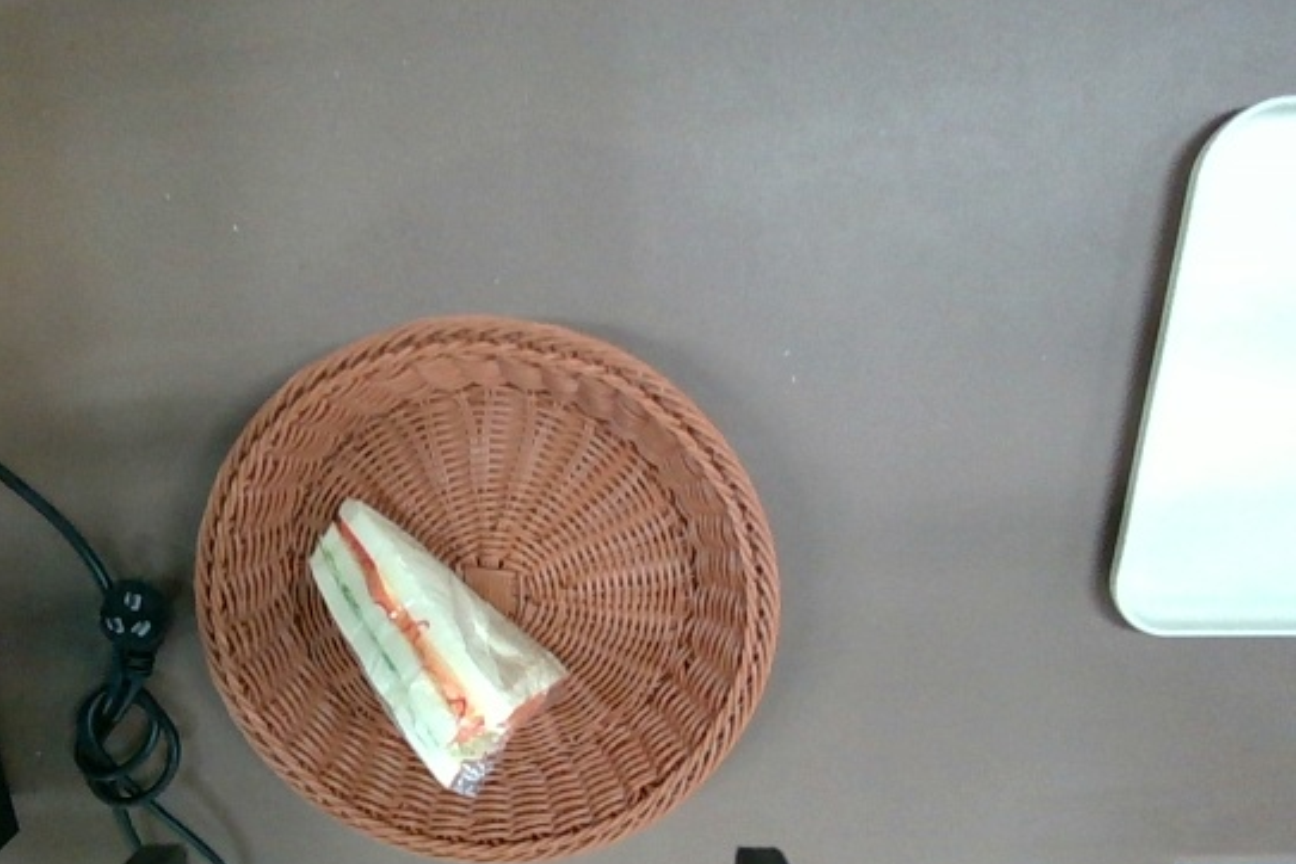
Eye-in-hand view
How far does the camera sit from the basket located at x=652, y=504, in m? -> 0.491 meters
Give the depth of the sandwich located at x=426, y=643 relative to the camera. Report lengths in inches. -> 17.1 inches
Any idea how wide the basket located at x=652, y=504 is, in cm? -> 29.1 centimeters
